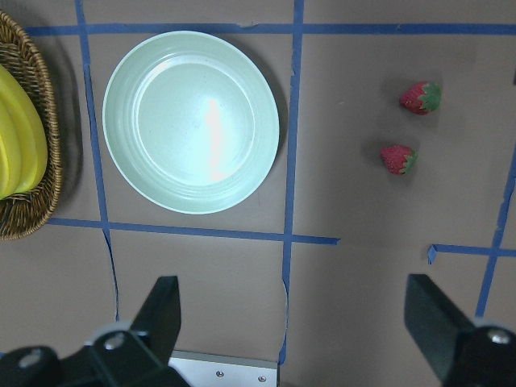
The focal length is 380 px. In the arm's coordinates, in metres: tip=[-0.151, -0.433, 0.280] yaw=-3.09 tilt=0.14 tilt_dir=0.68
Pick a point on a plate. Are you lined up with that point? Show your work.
Plate: at (190, 122)
Where the gripper would land: (308, 155)
Error right in the image ~ -0.131 m
Error up in the image ~ 0.039 m
Image right, in the arm's axes = (cos(yaw), sin(yaw)) = (cos(-3.09), sin(-3.09)) = (-0.999, -0.052)
Image up, in the arm's axes = (-sin(yaw), cos(yaw)) = (0.052, -0.999)
Move = error right * image right + error up * image up = -0.131 * (-0.999, -0.052) + 0.039 * (0.052, -0.999) = (0.133, -0.032) m
Goal = tip + move = (-0.151, -0.433) + (0.133, -0.032) = (-0.018, -0.465) m
Length of the move = sqrt(0.133**2 + (-0.032)**2) = 0.137 m
Lined up (within 0.02 m)? 0.137 >= 0.02, so no
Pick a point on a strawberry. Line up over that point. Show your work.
Strawberry: at (422, 98)
Where the gripper would land: (308, 155)
Error right in the image ~ 0.109 m
Error up in the image ~ 0.062 m
Image right, in the arm's axes = (cos(yaw), sin(yaw)) = (cos(-3.09), sin(-3.09)) = (-0.999, -0.052)
Image up, in the arm's axes = (-sin(yaw), cos(yaw)) = (0.052, -0.999)
Move = error right * image right + error up * image up = 0.109 * (-0.999, -0.052) + 0.062 * (0.052, -0.999) = (-0.106, -0.068) m
Goal = tip + move = (-0.151, -0.433) + (-0.106, -0.068) = (-0.257, -0.501) m
Length of the move = sqrt((-0.106)**2 + (-0.068)**2) = 0.126 m
Lined up before moving (within 0.02 m)? 0.126 >= 0.02, so no
